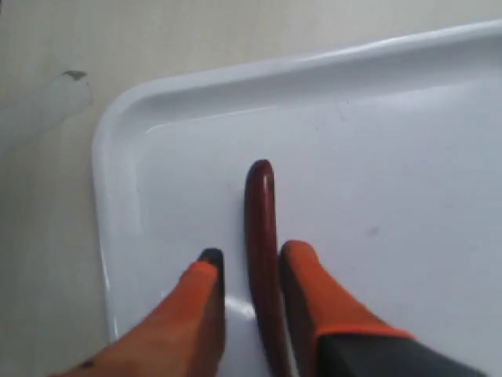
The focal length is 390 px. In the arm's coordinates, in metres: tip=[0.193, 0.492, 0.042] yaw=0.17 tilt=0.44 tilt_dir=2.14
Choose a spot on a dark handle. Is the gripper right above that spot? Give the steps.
Dark handle: at (260, 211)
Going straight down, the gripper lands at: (264, 266)
Error right in the picture: about -0.002 m
Error up in the picture: about 0.020 m
Picture right, in the arm's axes = (cos(yaw), sin(yaw)) = (cos(0.17), sin(0.17)) = (0.986, 0.169)
Picture up, in the arm's axes = (-sin(yaw), cos(yaw)) = (-0.169, 0.986)
Move = error right * picture right + error up * picture up = -0.002 * (0.986, 0.169) + 0.020 * (-0.169, 0.986) = (-0.005, 0.019) m
Target = tip + move = (0.193, 0.492) + (-0.005, 0.019) = (0.188, 0.511) m
Distance to move = sqrt((-0.005)^2 + 0.019^2) = 0.01965 m
Lined up (within 0.02 m)? 0.01965 < 0.02, so yes
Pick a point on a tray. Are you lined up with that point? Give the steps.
Tray: at (393, 156)
Going straight down, the gripper lands at: (264, 266)
Error right in the picture: about 0.050 m
Error up in the picture: about 0.042 m
Picture right, in the arm's axes = (cos(yaw), sin(yaw)) = (cos(0.17), sin(0.17)) = (0.986, 0.169)
Picture up, in the arm's axes = (-sin(yaw), cos(yaw)) = (-0.169, 0.986)
Move = error right * picture right + error up * picture up = 0.050 * (0.986, 0.169) + 0.042 * (-0.169, 0.986) = (0.042, 0.050) m
Target = tip + move = (0.193, 0.492) + (0.042, 0.050) = (0.235, 0.542) m
Distance to move = sqrt(0.042^2 + 0.050^2) = 0.065 m
Lined up (within 0.02 m)? 0.065 >= 0.02, so no
